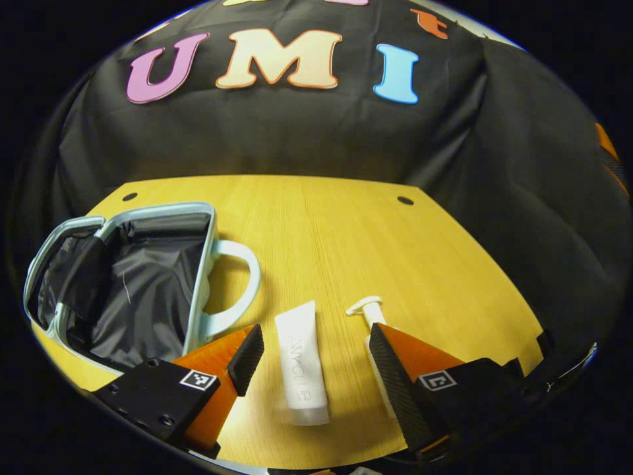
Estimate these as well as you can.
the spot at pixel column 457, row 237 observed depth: 45 centimetres.
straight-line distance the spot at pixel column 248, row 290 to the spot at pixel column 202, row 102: 61 centimetres.
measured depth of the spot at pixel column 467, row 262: 37 centimetres.
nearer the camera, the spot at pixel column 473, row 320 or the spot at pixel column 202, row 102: The spot at pixel column 473, row 320.
